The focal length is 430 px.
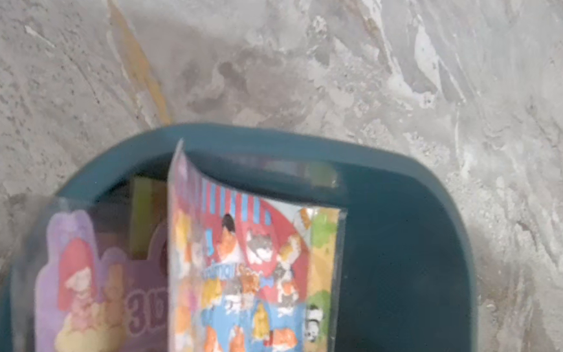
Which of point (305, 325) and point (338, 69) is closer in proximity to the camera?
point (305, 325)

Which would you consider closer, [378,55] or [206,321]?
[206,321]

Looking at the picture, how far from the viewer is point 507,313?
1.113 ft

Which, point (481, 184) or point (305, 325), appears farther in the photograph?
point (481, 184)

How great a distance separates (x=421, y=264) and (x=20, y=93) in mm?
150

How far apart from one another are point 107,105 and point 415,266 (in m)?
0.124

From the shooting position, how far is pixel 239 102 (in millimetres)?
189

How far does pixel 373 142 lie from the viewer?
0.247 m

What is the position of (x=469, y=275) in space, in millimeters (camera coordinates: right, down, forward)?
(63, 34, 166)

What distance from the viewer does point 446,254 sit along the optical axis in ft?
0.552

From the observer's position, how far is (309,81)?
218mm

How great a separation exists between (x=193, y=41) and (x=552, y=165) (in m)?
0.325

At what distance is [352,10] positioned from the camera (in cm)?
24.3

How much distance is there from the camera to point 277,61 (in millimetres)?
206

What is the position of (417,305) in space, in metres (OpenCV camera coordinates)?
(0.050, 0.047, 0.174)

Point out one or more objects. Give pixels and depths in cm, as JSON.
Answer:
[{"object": "storage box", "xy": [404, 309], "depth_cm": 17.6}]

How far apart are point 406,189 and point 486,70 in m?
0.209

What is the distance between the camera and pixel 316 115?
22.0 centimetres
